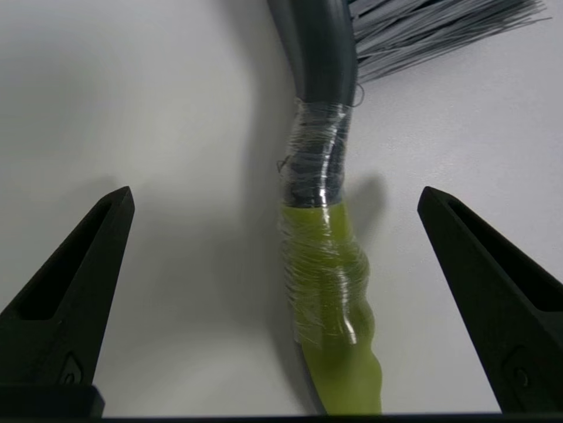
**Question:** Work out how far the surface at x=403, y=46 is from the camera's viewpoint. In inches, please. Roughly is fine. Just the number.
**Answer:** 5

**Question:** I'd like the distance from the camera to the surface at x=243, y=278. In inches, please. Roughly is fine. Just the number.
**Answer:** 6

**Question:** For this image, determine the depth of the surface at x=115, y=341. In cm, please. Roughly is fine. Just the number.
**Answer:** 15

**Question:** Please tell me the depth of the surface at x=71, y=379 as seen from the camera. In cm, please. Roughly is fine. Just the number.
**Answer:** 7

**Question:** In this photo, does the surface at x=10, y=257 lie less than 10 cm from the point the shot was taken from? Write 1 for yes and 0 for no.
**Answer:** 0

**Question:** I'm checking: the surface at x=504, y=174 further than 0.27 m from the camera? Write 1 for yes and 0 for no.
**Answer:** 0

